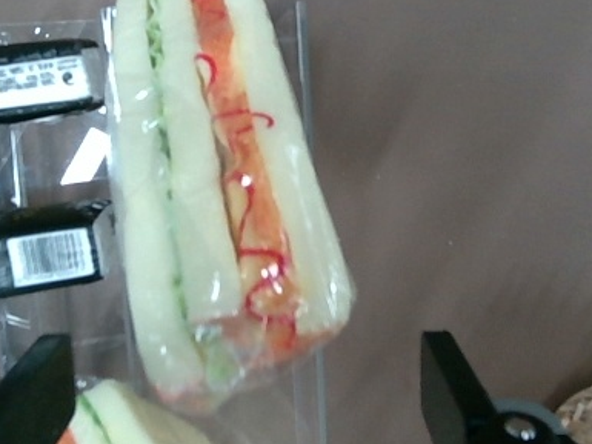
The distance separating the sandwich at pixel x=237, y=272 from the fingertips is 1.8 centimeters.
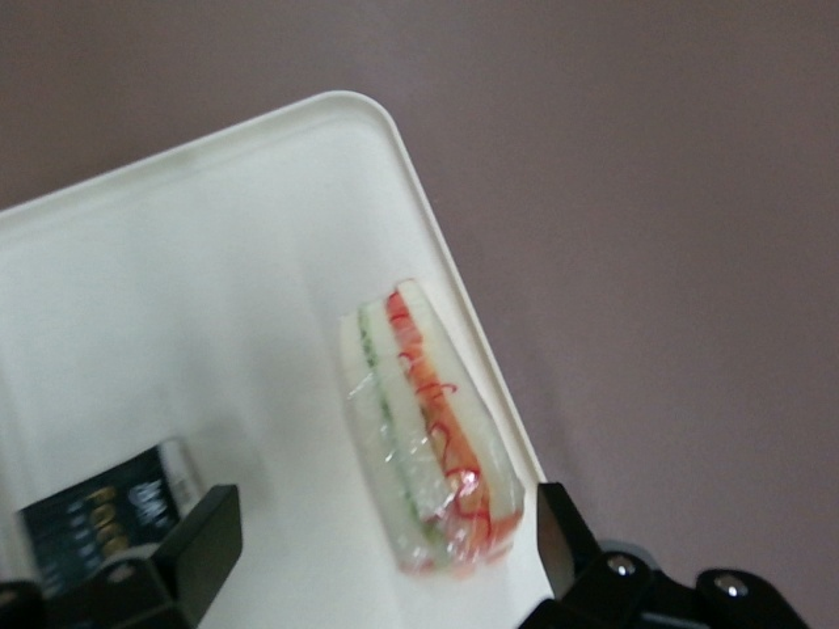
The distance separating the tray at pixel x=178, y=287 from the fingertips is 19.1 centimeters.
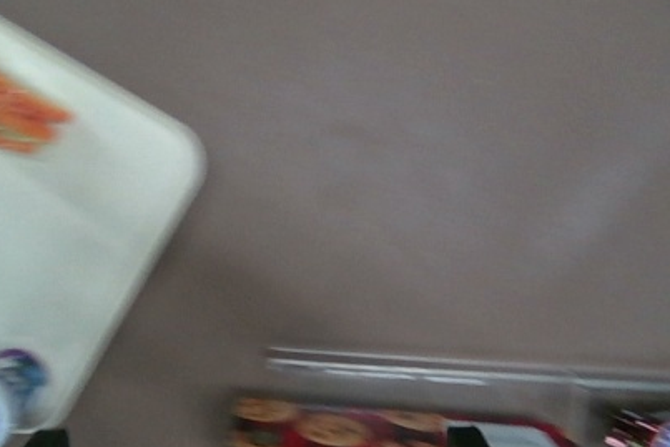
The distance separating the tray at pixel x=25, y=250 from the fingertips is 38.6 centimeters.
